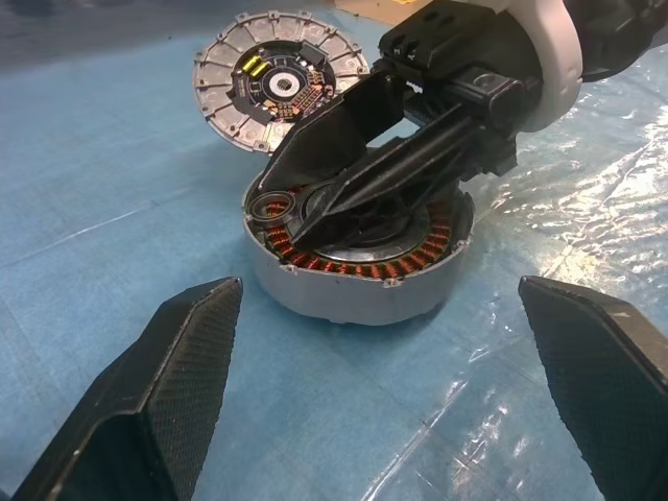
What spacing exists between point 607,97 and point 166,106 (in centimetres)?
36.6

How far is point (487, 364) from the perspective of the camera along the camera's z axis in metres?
0.156

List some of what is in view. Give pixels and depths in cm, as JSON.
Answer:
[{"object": "motor housing", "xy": [355, 296], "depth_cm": 14.3}, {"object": "lid", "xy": [277, 78], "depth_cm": 21.0}]

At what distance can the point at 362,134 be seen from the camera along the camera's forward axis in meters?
0.177

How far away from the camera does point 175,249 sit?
7.90 inches

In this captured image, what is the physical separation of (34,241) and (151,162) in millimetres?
83

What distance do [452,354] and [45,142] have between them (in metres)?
0.298

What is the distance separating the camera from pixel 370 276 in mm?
143

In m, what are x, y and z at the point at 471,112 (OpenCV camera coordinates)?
(0.045, -0.046, 0.136)

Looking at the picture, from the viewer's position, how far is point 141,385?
6.2cm

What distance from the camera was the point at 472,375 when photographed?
0.501 feet

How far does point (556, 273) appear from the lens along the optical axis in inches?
7.58

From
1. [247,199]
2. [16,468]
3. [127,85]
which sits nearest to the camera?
[16,468]

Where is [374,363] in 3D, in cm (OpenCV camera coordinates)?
(1.5, 4.2, 15.5)

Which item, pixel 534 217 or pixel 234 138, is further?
pixel 534 217

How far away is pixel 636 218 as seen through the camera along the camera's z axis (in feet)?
0.737

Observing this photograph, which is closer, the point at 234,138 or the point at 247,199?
the point at 247,199

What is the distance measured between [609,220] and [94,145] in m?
0.323
